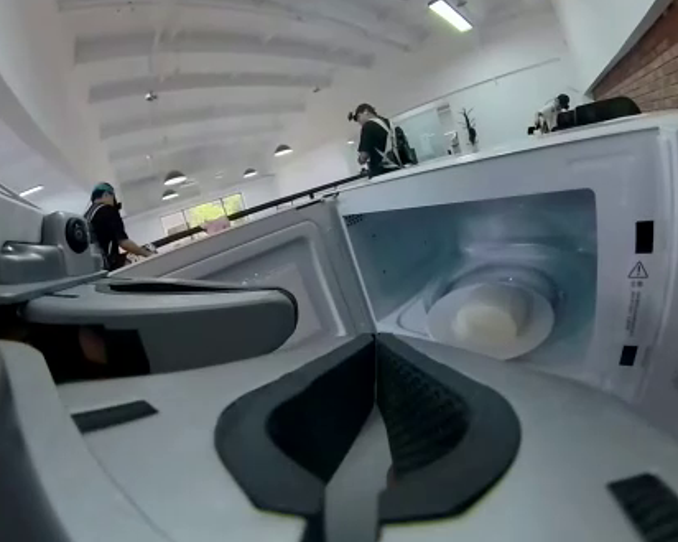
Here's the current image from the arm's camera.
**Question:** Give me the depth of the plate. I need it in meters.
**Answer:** 0.25

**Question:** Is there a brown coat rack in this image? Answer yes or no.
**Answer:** no

